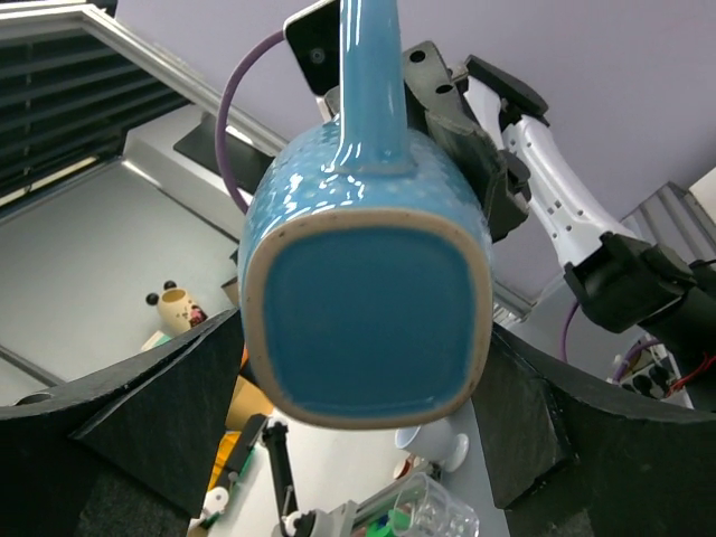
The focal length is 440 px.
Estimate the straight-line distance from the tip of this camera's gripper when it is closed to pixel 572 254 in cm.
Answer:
35.5

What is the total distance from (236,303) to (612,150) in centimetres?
246.3

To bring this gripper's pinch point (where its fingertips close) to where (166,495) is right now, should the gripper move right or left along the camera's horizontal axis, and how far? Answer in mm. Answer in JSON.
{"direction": "left", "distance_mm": 38}

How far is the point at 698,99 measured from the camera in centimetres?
57.6

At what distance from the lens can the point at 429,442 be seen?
68.4cm

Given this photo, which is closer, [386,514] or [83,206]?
[386,514]

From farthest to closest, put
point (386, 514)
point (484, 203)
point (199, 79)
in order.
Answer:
point (386, 514) → point (199, 79) → point (484, 203)

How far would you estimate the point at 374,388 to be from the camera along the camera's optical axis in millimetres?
96

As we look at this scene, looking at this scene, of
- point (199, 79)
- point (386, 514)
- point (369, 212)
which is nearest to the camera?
point (369, 212)

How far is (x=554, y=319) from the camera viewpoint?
70.5 cm

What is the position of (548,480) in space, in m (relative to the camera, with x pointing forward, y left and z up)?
(0.078, -0.032, -0.038)

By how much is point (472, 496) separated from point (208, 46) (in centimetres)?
79.5

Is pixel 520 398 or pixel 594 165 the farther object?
pixel 594 165

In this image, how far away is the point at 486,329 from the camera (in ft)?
0.300

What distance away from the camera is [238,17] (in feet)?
2.171

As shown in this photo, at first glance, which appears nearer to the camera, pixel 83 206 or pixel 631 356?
pixel 631 356

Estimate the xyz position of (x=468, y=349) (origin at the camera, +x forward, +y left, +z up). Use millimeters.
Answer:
(93, -21, -18)

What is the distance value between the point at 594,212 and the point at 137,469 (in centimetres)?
44.8

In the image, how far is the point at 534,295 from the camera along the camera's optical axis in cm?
80.1

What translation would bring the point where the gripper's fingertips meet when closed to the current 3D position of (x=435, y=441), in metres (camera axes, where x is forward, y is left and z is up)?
(0.542, -0.114, -0.258)

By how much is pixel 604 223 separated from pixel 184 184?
3.140 metres

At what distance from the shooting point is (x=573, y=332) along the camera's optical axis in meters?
0.637

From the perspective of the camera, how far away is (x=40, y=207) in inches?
103.31

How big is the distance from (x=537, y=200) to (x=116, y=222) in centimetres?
295.7

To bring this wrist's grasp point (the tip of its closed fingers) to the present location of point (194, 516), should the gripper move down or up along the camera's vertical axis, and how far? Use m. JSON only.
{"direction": "down", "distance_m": 0.044}

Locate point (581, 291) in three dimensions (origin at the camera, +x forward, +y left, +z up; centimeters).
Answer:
(42.7, -20.9, -2.4)

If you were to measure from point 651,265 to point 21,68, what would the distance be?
2.638m
